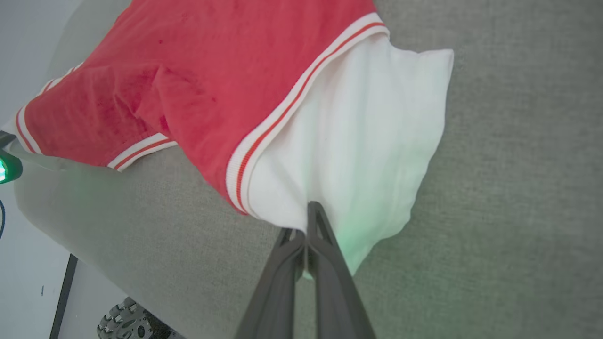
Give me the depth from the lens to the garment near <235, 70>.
18.1 cm
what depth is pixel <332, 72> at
12.6 cm
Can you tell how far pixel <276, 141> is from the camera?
11.9 cm
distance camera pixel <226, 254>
18.9 cm
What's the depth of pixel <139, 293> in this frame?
23.5 cm
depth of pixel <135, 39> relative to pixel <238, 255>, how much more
3.9 cm
